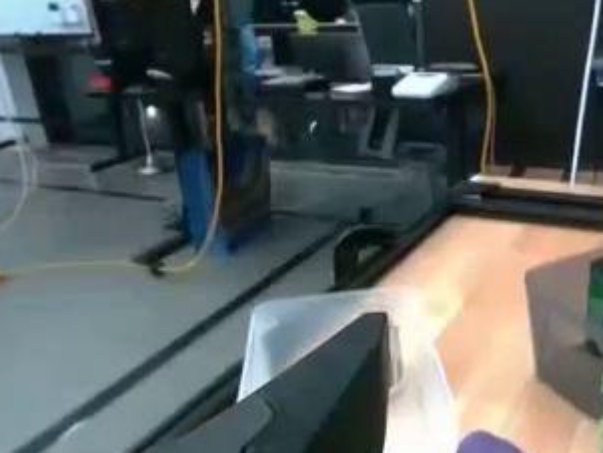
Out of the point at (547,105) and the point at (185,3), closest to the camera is the point at (185,3).
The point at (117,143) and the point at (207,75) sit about 2.12 m from each other.
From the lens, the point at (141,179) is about 4.37 m away.
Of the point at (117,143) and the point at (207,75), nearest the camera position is the point at (207,75).
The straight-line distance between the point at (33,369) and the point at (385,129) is 1.81 m.
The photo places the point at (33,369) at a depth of 2.35 m.
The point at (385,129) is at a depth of 3.19 m.
